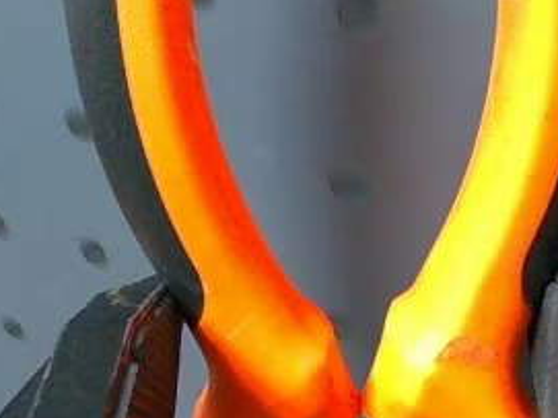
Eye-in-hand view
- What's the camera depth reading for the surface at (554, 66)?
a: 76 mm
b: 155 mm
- a
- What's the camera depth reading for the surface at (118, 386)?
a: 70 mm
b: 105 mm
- a
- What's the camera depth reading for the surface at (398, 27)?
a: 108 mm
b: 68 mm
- a
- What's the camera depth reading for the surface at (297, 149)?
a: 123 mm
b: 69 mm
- a
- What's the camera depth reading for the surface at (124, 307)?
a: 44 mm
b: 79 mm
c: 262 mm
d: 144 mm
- b
